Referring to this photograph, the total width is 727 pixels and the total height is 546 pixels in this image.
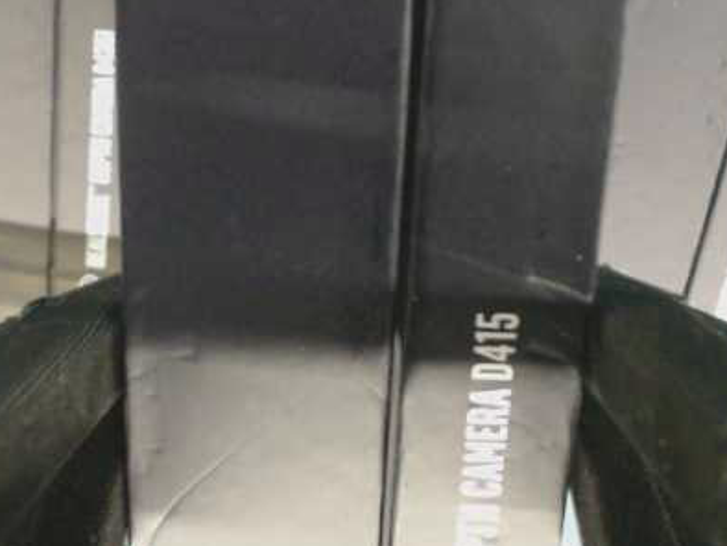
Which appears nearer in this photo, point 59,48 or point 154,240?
point 154,240

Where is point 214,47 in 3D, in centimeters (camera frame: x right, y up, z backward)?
(-1.4, 2.1, -11.0)

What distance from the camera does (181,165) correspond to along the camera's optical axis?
0.12 metres

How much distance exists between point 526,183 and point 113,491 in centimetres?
5.5

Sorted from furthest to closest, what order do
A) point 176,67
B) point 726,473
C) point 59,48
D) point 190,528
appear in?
point 59,48 > point 190,528 > point 176,67 > point 726,473

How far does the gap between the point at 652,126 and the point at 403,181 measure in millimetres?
175

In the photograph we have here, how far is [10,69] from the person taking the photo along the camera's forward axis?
276 millimetres

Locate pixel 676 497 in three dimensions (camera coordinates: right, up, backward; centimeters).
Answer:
(2.6, -1.9, -10.1)

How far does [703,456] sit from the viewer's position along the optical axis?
0.307 feet

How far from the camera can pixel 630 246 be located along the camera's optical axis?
291mm

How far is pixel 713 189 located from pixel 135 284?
0.20 m

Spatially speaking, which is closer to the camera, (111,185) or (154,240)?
(154,240)

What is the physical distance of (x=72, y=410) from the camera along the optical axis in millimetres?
112

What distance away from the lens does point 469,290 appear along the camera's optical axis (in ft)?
0.40

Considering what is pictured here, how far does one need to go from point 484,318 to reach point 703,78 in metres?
0.17

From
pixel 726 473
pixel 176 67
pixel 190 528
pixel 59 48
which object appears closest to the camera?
pixel 726 473

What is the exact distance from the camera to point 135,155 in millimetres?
114

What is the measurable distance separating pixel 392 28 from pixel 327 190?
17mm

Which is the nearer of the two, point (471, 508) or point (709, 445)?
point (709, 445)

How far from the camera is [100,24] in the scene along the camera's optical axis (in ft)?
0.89

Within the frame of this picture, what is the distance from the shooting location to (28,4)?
0.882 feet

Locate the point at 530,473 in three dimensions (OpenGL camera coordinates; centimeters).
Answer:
(1.8, -2.2, -13.2)

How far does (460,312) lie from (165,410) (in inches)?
1.29
